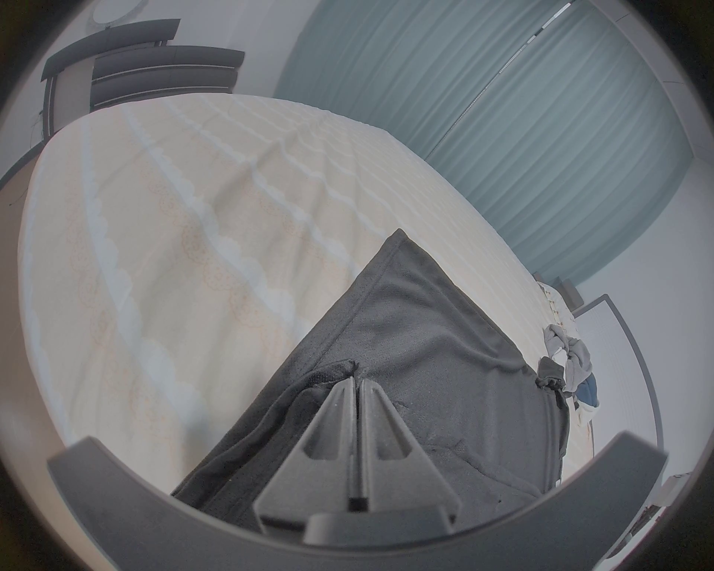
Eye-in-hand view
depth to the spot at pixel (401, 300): 174 millimeters
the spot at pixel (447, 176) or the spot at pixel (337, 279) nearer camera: the spot at pixel (337, 279)
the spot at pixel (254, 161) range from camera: 182 millimeters
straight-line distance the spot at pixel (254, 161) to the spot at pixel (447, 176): 1457 millimeters
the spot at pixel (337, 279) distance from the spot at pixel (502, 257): 753 millimeters
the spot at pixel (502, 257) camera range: 630 millimeters
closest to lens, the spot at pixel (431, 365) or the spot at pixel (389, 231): the spot at pixel (431, 365)
